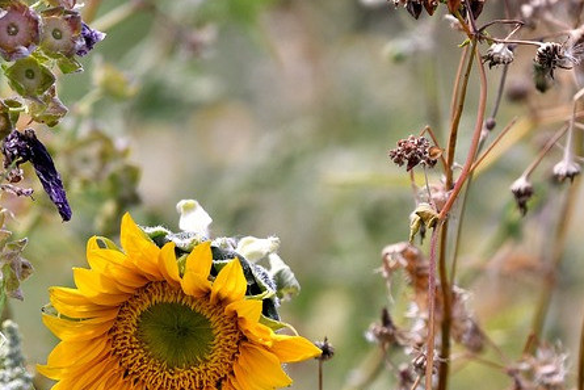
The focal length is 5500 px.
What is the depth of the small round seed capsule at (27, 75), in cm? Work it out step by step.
Edges: (19, 59), (41, 95)
Physical size ≈ 1.9 cm
Size in the image = √((41 - 19)² + (95 - 59)²) = 42 px
Depth = focal length × physical size / size in the image = 5500 × 1.9 / 42 = 248.8 cm
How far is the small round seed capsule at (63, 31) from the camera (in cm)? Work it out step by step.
Edges: (60, 12), (60, 54)
Physical size ≈ 1.9 cm
Size in the image = 54 - 12 = 42 px
Depth = focal length × physical size / size in the image = 5500 × 1.9 / 42 = 248.8 cm
